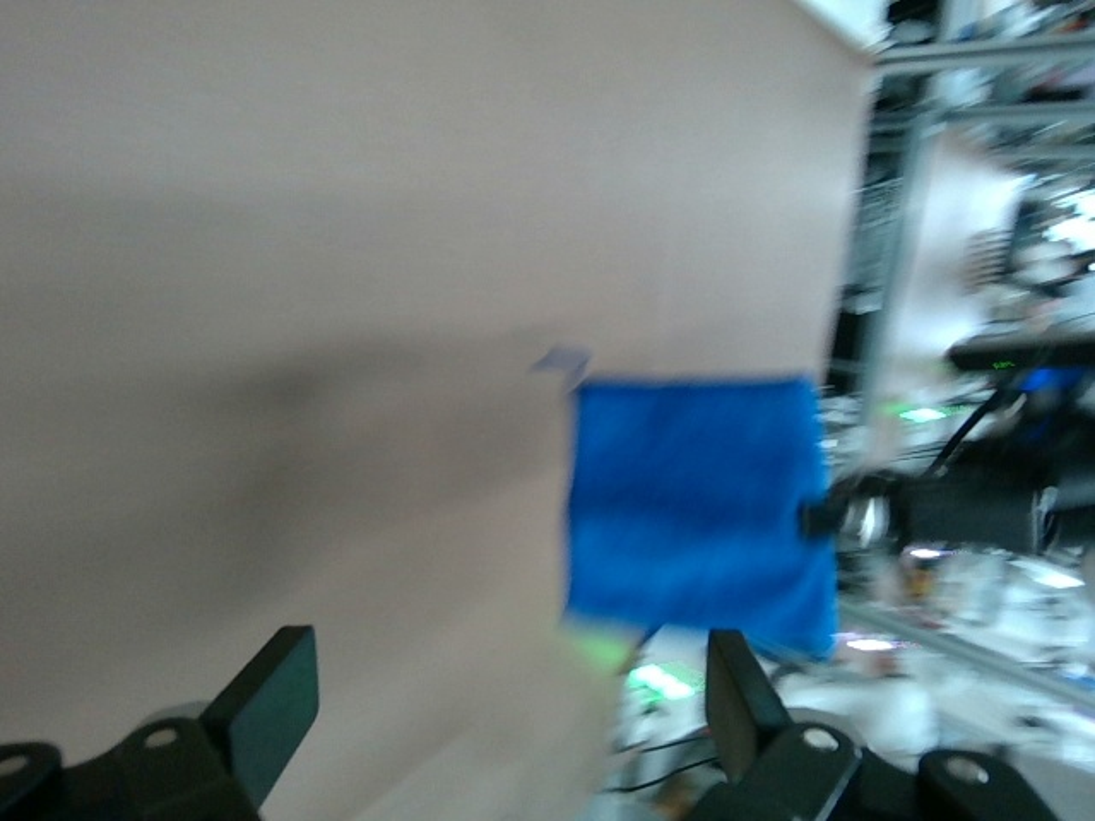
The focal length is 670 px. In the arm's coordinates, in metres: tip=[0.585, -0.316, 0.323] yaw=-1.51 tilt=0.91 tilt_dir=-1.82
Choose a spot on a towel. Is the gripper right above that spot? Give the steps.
Towel: at (698, 507)
Spot straight below the gripper: (76, 416)
Offset right in the picture ~ 0.213 m
Offset up in the picture ~ -0.058 m
Picture right, in the arm's axes = (cos(yaw), sin(yaw)) = (cos(-1.51), sin(-1.51)) = (0.061, -0.998)
Picture up, in the arm's axes = (-sin(yaw), cos(yaw)) = (0.998, 0.061)
Move = offset right * picture right + offset up * picture up = 0.213 * (0.061, -0.998) + (-0.058) * (0.998, 0.061) = (-0.045, -0.216) m
Goal = tip + move = (0.585, -0.316) + (-0.045, -0.216) = (0.540, -0.532) m
Length of the move = sqrt((-0.045)**2 + (-0.216)**2) = 0.221 m
Lined up (within 0.02 m)? 0.221 >= 0.02, so no
